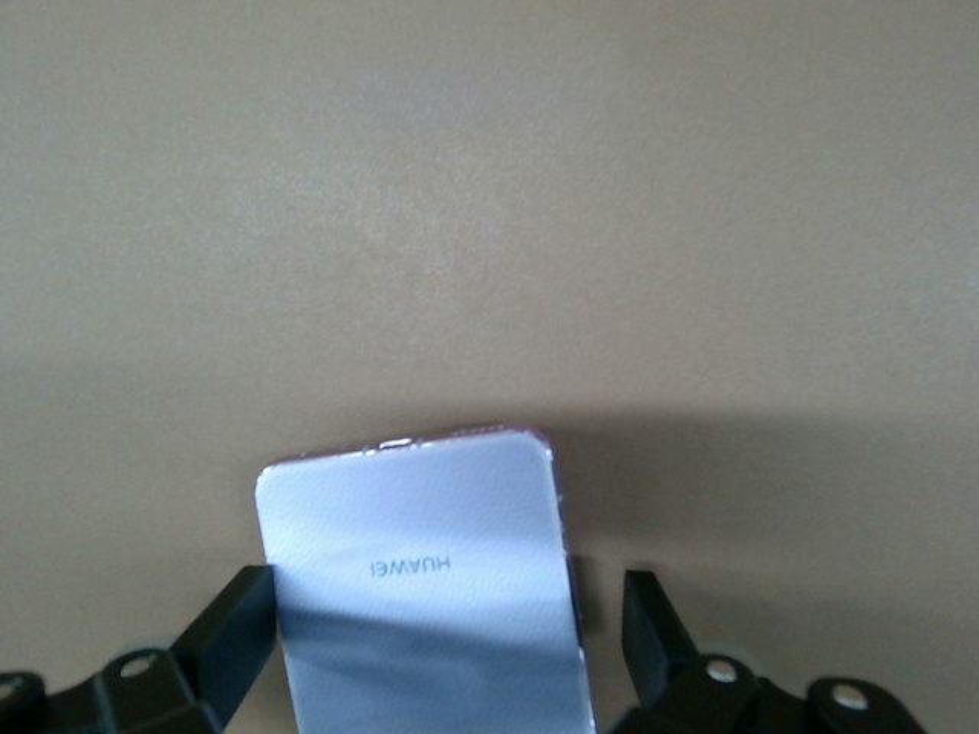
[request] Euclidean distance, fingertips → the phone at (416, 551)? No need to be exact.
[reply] roughly 3 cm
